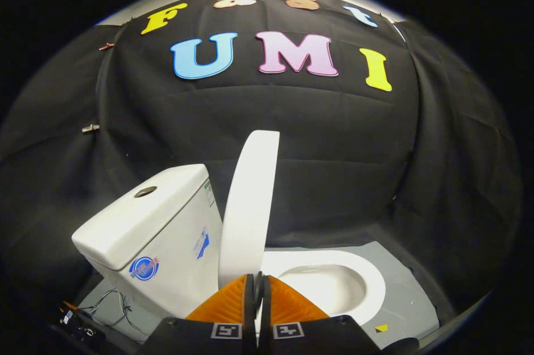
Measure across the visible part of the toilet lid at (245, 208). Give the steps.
True span: about 3.4 cm
Edge pixels: (227, 205), (270, 213)
Apparent span = sqrt((270 - 227)^2 + (213 - 205)^2) = 44 px
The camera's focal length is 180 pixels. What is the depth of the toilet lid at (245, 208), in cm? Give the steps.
Depth = focal length * true span / apparent span = 180 * 3.4 / 44 = 13.9 cm
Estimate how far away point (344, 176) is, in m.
0.829
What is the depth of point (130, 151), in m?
0.780
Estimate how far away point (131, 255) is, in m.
0.169
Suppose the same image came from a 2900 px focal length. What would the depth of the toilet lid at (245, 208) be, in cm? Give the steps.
Depth = focal length * true span / apparent span = 2900 * 3.4 / 44 = 224.1 cm
